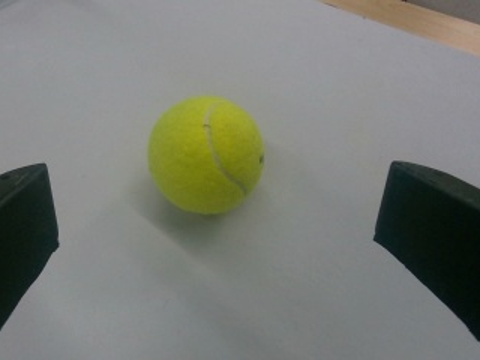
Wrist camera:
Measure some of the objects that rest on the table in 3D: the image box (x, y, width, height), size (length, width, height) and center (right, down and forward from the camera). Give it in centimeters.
- yellow tennis ball: [148, 96, 116, 118], [5.8, 4.8, 6.4], [-2.0, -0.5, 18.1] cm

